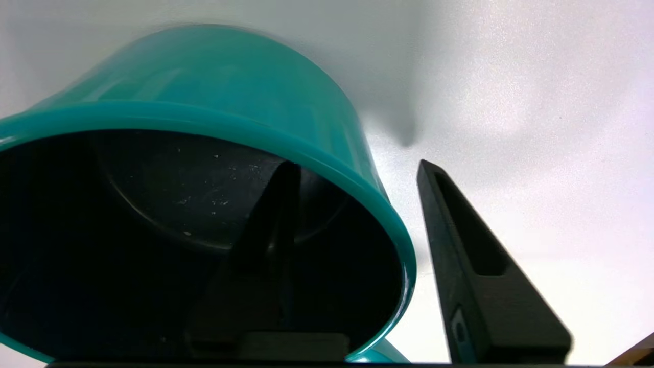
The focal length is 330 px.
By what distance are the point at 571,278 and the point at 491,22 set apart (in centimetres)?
17.7

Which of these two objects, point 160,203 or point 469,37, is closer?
point 469,37

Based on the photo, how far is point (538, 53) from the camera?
11.8 cm

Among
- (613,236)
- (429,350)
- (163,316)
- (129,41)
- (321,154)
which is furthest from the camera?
(429,350)

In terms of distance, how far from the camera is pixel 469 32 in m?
0.11

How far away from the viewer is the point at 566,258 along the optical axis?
0.19 meters

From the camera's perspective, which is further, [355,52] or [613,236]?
[613,236]

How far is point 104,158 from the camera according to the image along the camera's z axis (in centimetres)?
12.6

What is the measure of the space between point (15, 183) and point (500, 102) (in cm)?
16.1

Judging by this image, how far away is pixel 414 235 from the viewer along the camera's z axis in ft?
0.56

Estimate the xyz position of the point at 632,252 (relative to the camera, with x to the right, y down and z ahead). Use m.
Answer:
(0.179, 0.039, 0.194)

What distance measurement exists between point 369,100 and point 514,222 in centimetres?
10.6

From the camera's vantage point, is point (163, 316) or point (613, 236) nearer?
point (163, 316)

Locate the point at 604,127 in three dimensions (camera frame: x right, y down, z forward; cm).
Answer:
(11.6, -2.5, 13.9)

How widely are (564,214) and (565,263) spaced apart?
0.147ft

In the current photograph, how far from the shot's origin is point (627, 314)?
241mm

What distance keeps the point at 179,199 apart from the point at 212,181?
18mm

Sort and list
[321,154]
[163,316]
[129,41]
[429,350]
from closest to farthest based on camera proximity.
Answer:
[321,154] → [129,41] → [163,316] → [429,350]

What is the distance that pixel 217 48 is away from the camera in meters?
0.09

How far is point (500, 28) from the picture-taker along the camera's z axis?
0.11 m

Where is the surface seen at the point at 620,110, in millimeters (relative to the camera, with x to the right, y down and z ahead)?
(120, -31, 135)

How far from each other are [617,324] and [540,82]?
23.7 cm

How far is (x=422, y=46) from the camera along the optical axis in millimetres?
115
